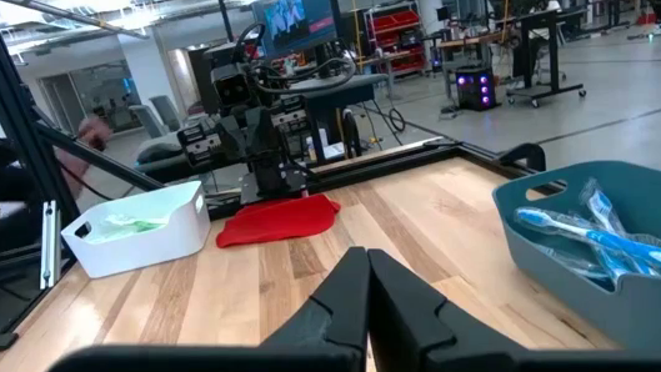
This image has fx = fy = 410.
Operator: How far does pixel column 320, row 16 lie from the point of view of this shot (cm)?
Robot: about 101.6 cm
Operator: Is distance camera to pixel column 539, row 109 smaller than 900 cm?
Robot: yes
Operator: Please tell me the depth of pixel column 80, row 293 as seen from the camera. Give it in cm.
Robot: about 56.6 cm
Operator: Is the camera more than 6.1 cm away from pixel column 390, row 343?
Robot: yes
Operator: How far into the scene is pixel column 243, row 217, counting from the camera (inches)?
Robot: about 27.4 in
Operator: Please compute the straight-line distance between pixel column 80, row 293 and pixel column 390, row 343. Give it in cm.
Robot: about 62.4 cm
